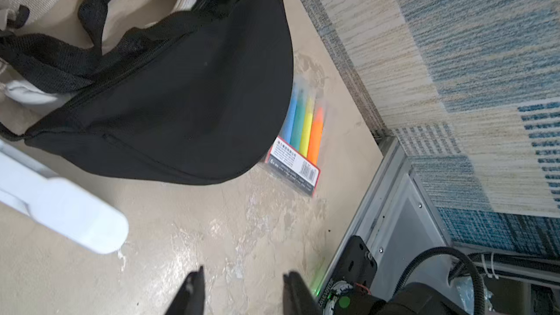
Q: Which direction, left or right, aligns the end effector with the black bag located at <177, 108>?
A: For alignment with the black bag located at <177, 108>, the direction of travel is left.
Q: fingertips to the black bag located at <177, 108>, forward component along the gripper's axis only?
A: Ignoring sideways offset, the black bag located at <177, 108> is ahead of the fingertips along the gripper's pointing direction by 7.5 in.
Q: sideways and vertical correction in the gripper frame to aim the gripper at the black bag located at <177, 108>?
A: The in-plane displacement from the gripper axis to the black bag located at <177, 108> amounts to 2.6 in to the left and 0.9 in down.
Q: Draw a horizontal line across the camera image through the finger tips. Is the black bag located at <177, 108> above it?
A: Yes.
